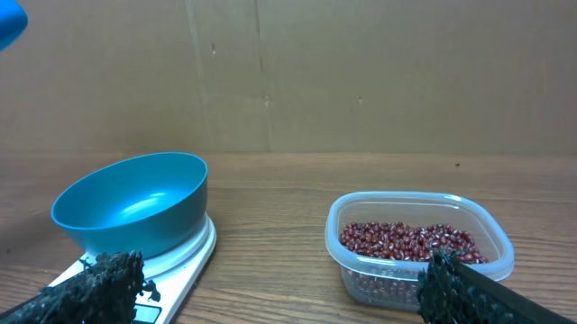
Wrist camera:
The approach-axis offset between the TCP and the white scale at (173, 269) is seventeen centimetres.
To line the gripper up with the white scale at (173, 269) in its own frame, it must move seventeen centimetres down.
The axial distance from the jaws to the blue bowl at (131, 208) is twenty-six centimetres.
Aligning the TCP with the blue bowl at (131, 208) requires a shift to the left.
